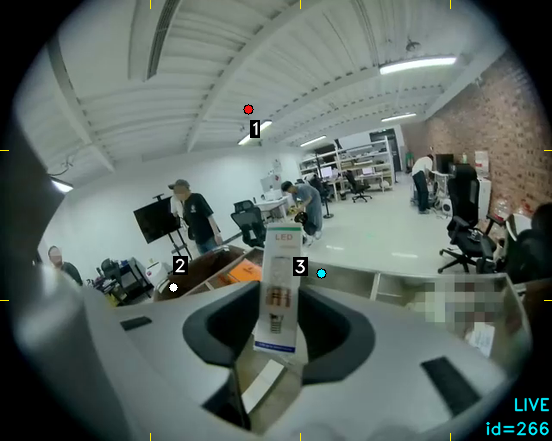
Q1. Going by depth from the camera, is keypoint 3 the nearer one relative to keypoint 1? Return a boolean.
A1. True

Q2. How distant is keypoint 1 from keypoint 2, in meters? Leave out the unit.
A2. 3.08

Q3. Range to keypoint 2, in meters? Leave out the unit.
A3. 0.49

